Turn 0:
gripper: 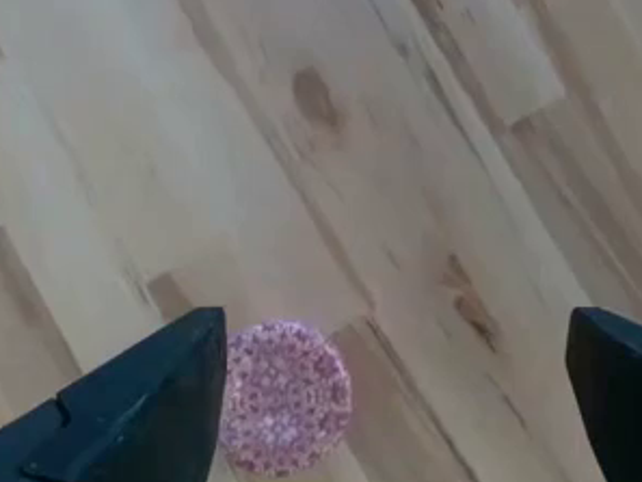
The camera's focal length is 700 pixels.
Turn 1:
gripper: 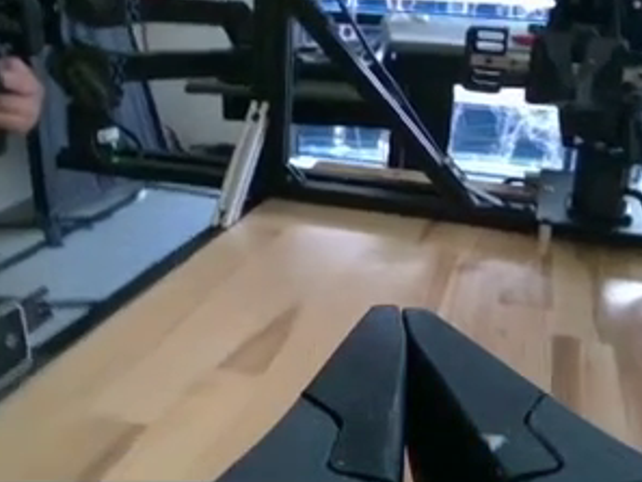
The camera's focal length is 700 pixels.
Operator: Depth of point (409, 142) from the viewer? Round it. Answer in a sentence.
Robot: The range from the camera to point (409, 142) is 29 in.
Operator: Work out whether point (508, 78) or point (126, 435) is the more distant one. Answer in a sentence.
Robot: Of the pair point (508, 78) and point (126, 435), the one farther out is point (508, 78).
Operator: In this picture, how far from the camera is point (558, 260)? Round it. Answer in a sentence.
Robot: In this image, the depth of point (558, 260) is roughly 26 in.
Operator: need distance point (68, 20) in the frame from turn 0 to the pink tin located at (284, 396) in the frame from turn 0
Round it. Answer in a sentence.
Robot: Between point (68, 20) in the frame from turn 0 and the pink tin located at (284, 396) in the frame from turn 0, the distance is 8 in.
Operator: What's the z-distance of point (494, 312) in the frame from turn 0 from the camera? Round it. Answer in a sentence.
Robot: Point (494, 312) in the frame from turn 0 appears at a camera distance of 13 in.
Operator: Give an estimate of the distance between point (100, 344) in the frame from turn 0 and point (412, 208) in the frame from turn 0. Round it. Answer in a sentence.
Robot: A string stretched from point (100, 344) in the frame from turn 0 to point (412, 208) in the frame from turn 0 would measure 6 in.
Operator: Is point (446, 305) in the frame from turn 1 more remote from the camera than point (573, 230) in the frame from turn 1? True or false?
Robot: False.
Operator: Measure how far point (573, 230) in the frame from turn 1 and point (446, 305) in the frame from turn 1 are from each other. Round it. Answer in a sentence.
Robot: The distance from point (573, 230) in the frame from turn 1 to point (446, 305) in the frame from turn 1 is 8 in.
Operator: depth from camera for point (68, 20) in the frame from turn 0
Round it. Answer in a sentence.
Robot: Looking through the camera, point (68, 20) in the frame from turn 0 is about 13 in away.
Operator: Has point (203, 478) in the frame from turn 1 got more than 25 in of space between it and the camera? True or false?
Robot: False.
